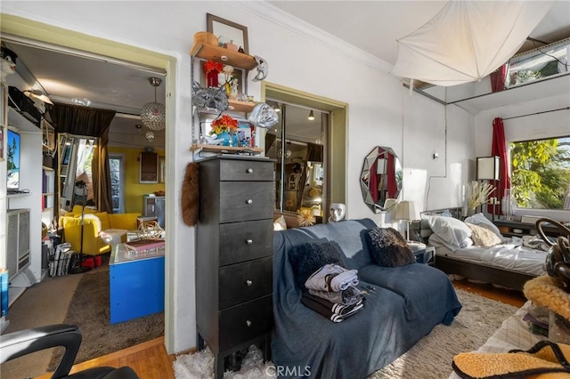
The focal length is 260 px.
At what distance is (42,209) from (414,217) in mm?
4987

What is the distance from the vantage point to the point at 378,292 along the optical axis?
75.9 inches

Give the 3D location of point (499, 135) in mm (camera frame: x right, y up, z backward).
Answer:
(4054, 1020, -4848)

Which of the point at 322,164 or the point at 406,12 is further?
the point at 322,164

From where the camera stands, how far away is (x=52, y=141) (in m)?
4.32

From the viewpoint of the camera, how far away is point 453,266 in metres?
3.38

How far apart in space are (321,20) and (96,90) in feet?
11.3

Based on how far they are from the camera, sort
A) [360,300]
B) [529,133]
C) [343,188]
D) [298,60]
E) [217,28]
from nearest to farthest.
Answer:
[360,300]
[217,28]
[298,60]
[343,188]
[529,133]

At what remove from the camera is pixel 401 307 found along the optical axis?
6.06 feet

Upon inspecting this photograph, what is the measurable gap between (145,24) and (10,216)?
2611mm

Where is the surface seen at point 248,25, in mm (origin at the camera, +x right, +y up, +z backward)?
(-317, 1409, -2197)

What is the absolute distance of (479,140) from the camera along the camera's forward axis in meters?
5.24

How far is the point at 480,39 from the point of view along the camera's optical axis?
1.97 m

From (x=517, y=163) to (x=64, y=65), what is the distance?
7.29m

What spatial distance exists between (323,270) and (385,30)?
250cm

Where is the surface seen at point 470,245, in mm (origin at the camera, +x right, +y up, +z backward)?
(2488, -758, -3432)

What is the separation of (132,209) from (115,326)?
5231 mm

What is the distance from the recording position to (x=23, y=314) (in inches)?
98.9

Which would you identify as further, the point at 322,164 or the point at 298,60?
the point at 322,164

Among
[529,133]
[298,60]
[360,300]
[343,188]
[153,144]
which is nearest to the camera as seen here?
[360,300]

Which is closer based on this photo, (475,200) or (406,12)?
(406,12)

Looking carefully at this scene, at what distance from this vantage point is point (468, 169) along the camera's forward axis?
203 inches

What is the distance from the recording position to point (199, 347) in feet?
6.29
